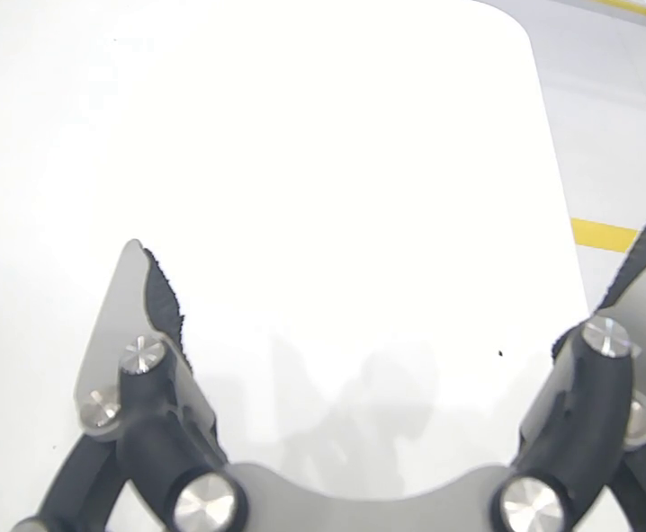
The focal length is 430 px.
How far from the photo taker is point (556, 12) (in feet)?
6.075

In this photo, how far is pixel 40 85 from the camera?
0.284 m

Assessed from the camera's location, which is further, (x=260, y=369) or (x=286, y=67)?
(x=286, y=67)

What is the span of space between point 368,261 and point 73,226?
0.523 ft

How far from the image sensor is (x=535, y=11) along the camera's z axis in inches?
72.17

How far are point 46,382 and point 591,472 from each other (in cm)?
21.6

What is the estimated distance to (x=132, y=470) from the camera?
0.076 meters

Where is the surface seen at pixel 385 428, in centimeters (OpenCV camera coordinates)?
(2.9, 7.5, 20.5)

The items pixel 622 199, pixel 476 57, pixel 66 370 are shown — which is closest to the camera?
pixel 66 370

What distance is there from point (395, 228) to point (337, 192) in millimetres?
42

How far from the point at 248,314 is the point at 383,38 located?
10.29 inches

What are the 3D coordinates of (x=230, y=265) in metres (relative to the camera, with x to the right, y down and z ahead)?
(-0.048, -0.001, 0.237)

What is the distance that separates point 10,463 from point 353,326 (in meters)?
0.155

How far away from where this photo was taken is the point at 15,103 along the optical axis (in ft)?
0.902

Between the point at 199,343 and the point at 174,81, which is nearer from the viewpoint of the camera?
the point at 199,343

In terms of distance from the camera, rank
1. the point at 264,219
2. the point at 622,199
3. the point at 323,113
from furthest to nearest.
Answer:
the point at 622,199
the point at 323,113
the point at 264,219

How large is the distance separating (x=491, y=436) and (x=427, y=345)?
0.052m

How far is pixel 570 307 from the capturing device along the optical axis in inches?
9.42

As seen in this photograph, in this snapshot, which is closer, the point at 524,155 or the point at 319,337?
the point at 319,337

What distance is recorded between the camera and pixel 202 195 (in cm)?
25.6

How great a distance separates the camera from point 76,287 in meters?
0.225

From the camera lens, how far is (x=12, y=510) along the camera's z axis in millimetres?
182

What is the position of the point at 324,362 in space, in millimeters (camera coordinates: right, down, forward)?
(1, 47, 217)
